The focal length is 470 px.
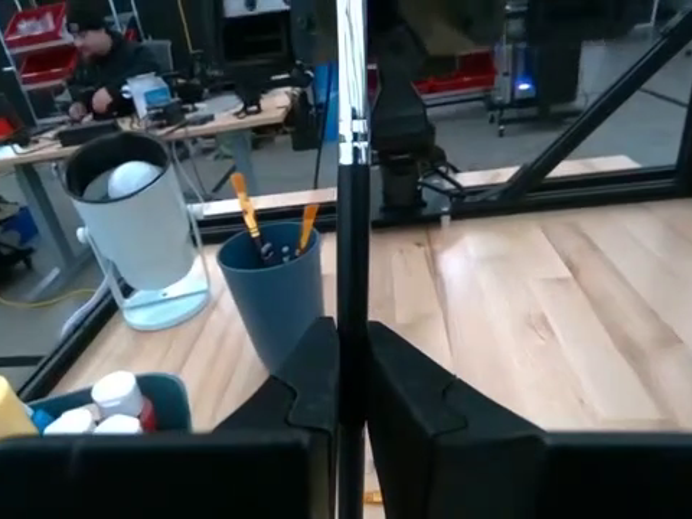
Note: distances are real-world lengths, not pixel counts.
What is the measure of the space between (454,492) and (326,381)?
2.7cm

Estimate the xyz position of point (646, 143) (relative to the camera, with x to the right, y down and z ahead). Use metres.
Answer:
(1.931, -0.749, 3.160)

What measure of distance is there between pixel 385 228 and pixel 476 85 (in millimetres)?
3984

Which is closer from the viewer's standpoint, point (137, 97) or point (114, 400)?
point (114, 400)

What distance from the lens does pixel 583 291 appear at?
0.48 metres

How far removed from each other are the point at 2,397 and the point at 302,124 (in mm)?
1974

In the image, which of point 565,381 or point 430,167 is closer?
point 565,381

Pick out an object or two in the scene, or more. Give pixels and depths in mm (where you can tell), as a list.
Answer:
- thin dark brush [348,189]: 92 mm
- person [104,59]

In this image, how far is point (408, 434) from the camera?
2.65 inches

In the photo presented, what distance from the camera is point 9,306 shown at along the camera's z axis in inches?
92.79

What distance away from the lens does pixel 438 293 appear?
50.6 centimetres

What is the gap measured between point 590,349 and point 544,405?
0.08m

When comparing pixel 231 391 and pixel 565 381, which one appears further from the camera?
pixel 231 391

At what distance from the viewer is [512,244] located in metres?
0.58

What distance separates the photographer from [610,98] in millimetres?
578

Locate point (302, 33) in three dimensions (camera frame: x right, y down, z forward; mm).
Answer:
(-20, -101, 207)

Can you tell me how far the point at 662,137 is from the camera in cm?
322.3

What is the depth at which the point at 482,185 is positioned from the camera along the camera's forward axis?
0.69 m
